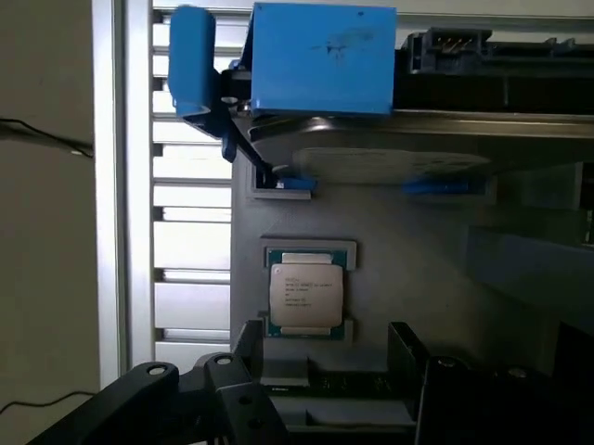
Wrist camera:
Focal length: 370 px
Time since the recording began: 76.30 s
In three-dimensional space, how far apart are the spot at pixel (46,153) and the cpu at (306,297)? I get 113.1 cm.
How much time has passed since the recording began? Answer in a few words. 76.30 s
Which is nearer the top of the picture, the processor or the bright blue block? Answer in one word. Block
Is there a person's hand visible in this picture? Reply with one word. No
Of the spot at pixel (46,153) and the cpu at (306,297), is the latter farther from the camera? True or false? false
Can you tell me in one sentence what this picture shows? A view from above shows a computer processor resting in a grey holder, with black gripper parts at the bottom edge, a bright blue block at the top and silver metal slats on the left.
